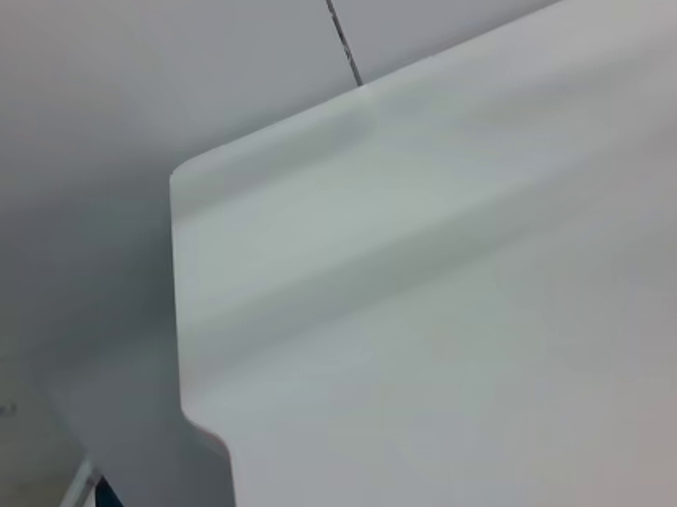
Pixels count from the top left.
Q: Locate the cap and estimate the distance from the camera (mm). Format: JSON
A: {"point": null, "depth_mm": null}
Q: From where this photo was taken, how far away is point (655, 57)? I need it in mm. Format: JSON
A: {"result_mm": 708}
